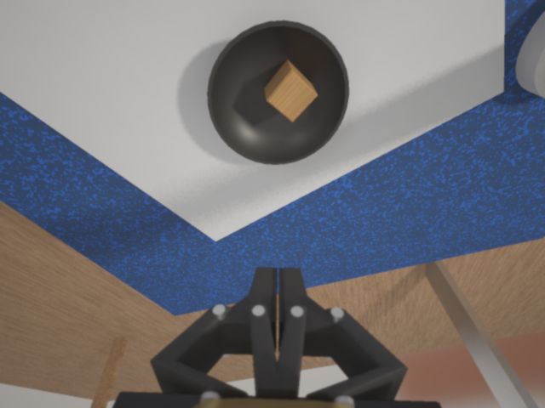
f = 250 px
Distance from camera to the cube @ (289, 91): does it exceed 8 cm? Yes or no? Yes
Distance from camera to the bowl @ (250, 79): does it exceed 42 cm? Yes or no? No
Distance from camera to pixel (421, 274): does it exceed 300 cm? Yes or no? No
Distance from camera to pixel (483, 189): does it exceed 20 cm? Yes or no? Yes
